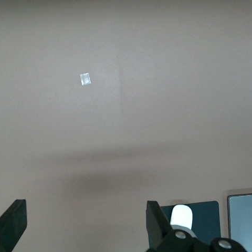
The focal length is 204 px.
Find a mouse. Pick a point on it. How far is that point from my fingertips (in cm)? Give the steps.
Where the fingertips would meet: pixel (87, 205), depth ~ 16.4 cm
Mouse: pixel (181, 214), depth ~ 55.8 cm
Ahead = object depth - fingertip depth = 55.8 - 16.4 = 39.4 cm
Right of the fingertips ~ 23.6 cm
Down from the fingertips ~ 17.6 cm
Straight-line distance = sqrt(ahead**2 + right**2 + down**2) = sqrt(39.4**2 + 23.6**2 + 17.6**2) = 49.2 cm
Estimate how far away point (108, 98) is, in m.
0.552
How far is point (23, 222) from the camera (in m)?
0.145
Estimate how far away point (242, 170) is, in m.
0.558
